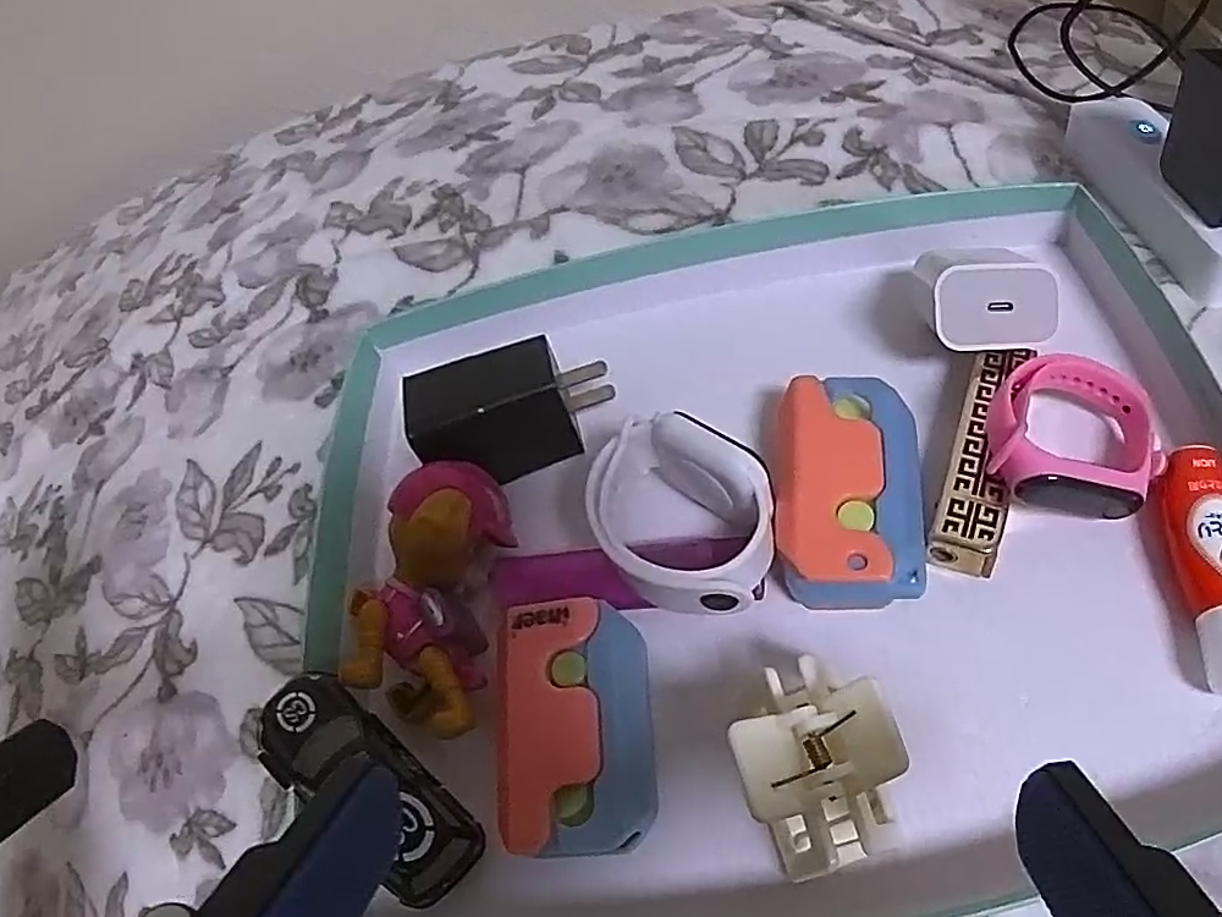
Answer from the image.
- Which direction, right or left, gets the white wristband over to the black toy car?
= left
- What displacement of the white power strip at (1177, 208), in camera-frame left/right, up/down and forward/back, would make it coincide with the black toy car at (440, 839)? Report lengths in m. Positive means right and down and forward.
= -0.262, 0.214, -0.059
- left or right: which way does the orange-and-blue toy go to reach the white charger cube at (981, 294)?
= right
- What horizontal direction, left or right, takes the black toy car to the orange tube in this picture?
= right
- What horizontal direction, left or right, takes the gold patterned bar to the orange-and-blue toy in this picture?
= left
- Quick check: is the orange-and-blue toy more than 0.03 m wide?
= Yes.
